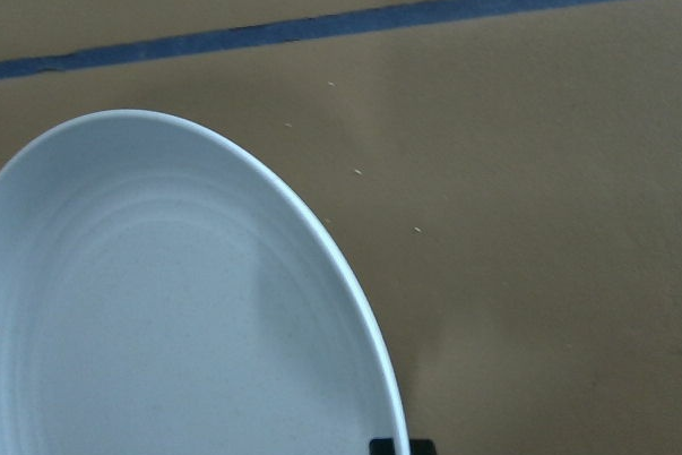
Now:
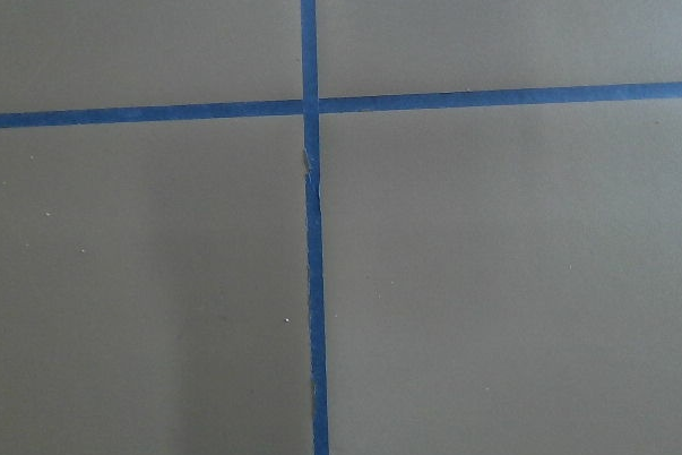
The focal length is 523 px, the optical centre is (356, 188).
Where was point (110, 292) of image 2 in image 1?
[468, 296]
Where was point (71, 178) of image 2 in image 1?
[399, 112]
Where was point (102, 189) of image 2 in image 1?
[450, 128]
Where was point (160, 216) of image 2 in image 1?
[552, 170]
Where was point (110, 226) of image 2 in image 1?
[465, 188]
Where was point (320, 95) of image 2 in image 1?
out of view
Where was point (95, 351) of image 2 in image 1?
[446, 394]
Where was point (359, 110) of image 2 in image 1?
out of view
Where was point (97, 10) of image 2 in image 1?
out of view
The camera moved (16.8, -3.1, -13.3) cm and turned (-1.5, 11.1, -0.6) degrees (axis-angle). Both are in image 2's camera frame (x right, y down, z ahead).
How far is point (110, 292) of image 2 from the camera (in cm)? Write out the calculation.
Match in image 1: (468, 296)
Lens distortion: small
With the camera's turn undone = (468, 296) rotated by (1.5, -11.1, 0.6) degrees = (364, 280)
Disparity in x = 364 - 110 = 254 px
Pixels from centre = 364 - 356 = 8 px
Depth = (focal length · move right - pixels from centre · move ahead) / disparity = (523 · 16.8 - 8 · (-13.3)) / 254 = (8786.4 - (-106.4)) / 254 = 8892.8 / 254 = 35.0 cm
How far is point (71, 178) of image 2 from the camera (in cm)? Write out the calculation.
Match in image 1: (399, 112)
Lens distortion: small
With the camera's turn undone = (399, 112) rotated by (1.5, -11.1, 0.6) degrees = (298, 98)
Disparity in x = 298 - 71 = 227 px
Pixels from centre = 298 - 356 = -58 px
Depth = (focal length · move right - pixels from centre · move ahead) / disparity = (523 · 16.8 - (-58) · (-13.3)) / 227 = (8786.4 - 771.4) / 227 = 8015 / 227 = 35.3 cm
